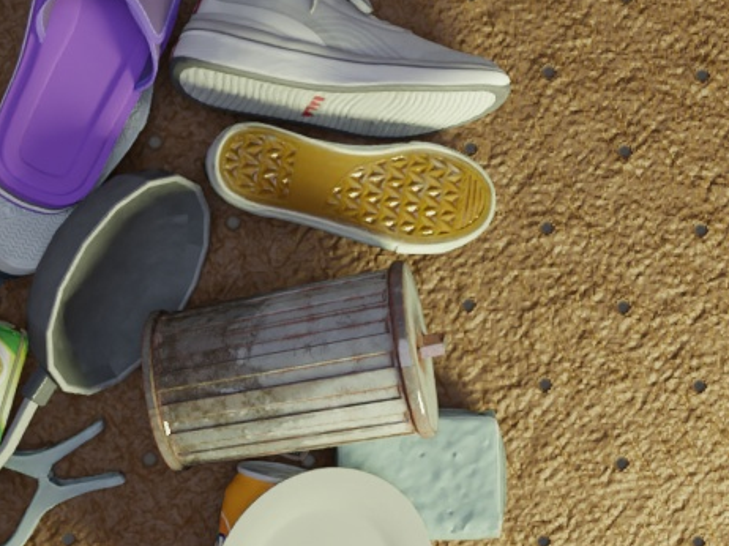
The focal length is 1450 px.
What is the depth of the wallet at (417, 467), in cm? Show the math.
Edge pixels: (335, 463), (507, 464)
True size across the line of sight ≈ 13.3 cm
Apparent size = √((507 - 335)² + (464 - 463)²) = 172 px
Distance = focal length × true size / apparent size = 1450 × 13.3 / 172 = 112.1 cm
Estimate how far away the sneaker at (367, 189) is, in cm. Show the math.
Edge pixels: (206, 172), (495, 209)
True size across the line of sight ≈ 22.4 cm
Apparent size = √((495 - 206)² + (209 - 172)²) = 291 px
Distance = focal length × true size / apparent size = 1450 × 22.4 / 291 = 111.6 cm
